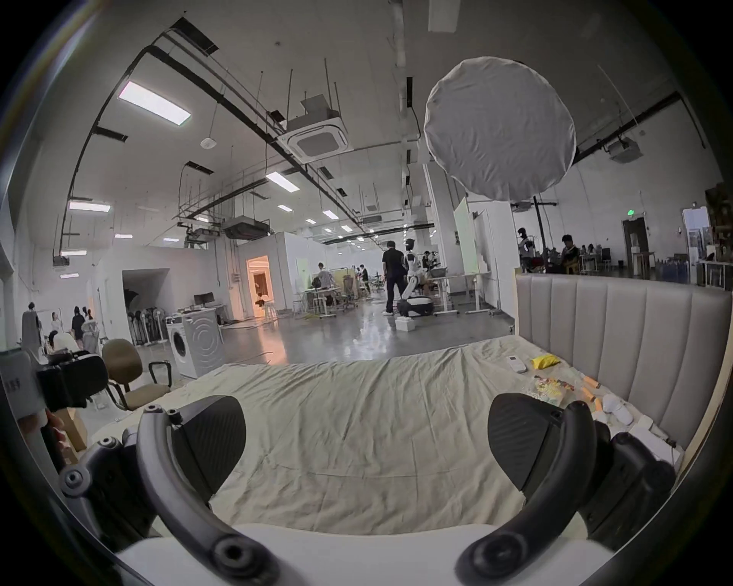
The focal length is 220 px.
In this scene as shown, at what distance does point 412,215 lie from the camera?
24.434 feet

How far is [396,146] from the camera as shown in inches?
231.24

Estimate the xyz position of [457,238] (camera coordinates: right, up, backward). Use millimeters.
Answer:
(2500, 1499, -5505)

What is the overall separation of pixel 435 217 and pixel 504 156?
17.418 feet

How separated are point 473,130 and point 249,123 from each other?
339.7 cm

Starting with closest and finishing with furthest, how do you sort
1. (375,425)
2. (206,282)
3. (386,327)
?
(375,425) → (386,327) → (206,282)

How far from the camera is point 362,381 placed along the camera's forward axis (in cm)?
90.5

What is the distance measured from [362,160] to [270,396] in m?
7.65

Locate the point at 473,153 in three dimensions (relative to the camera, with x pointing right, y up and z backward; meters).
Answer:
(0.581, 0.758, -0.920)

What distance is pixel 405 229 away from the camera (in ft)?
24.35

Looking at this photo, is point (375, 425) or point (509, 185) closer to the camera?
point (375, 425)

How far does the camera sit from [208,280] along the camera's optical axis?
6.57m

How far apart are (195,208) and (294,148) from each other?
20.096 ft

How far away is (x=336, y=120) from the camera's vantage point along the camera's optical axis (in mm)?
2481

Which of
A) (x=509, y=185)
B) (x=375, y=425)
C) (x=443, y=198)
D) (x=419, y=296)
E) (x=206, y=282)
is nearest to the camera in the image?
(x=375, y=425)

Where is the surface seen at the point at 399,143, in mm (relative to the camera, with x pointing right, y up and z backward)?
(1053, 4735, -5741)

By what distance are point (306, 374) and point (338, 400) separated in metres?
0.35

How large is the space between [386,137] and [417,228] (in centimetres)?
329.8

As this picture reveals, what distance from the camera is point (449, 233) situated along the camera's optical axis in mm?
5550

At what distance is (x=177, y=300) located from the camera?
203.14 inches

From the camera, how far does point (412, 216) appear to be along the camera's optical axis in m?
7.46

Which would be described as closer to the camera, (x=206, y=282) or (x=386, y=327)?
(x=386, y=327)
